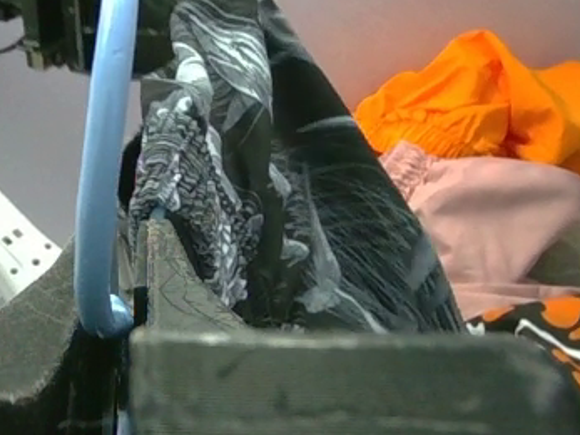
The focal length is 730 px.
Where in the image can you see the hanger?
(101, 114)

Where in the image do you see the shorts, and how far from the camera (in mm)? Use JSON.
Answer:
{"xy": [278, 191], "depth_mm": 233}

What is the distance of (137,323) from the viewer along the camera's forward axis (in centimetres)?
8.8

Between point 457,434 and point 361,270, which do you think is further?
point 361,270

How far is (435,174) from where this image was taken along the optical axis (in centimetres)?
66.1

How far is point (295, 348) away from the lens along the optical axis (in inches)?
1.34

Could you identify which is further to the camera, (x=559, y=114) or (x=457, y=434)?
(x=559, y=114)

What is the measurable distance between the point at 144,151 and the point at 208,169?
0.062 feet

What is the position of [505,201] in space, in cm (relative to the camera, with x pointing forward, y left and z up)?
(65.2, -17.7, 1.5)

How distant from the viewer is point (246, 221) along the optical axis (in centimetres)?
20.8

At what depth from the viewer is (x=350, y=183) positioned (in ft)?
0.865

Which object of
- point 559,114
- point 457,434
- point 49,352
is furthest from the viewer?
point 559,114

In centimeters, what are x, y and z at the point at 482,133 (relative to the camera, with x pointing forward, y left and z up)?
(74.2, -18.3, 8.4)

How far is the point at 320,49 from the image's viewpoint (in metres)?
0.848

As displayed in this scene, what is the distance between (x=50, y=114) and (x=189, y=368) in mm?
801

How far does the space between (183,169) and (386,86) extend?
68.9cm

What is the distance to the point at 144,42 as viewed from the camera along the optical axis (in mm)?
328

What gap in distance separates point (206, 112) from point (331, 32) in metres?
0.666

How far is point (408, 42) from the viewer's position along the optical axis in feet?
2.900
